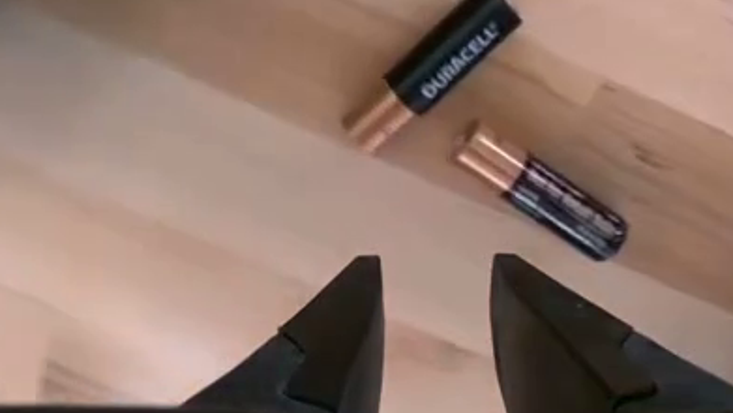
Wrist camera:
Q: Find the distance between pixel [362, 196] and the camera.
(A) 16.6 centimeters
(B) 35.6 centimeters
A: A
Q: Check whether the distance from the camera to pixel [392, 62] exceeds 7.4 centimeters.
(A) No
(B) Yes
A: B
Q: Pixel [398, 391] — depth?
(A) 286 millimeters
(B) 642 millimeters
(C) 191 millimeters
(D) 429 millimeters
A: C
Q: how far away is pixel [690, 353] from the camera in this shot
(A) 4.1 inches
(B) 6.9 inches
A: B
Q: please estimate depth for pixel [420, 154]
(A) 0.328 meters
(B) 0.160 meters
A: B
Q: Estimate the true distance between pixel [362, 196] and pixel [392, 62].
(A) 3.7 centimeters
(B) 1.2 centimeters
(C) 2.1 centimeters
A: A
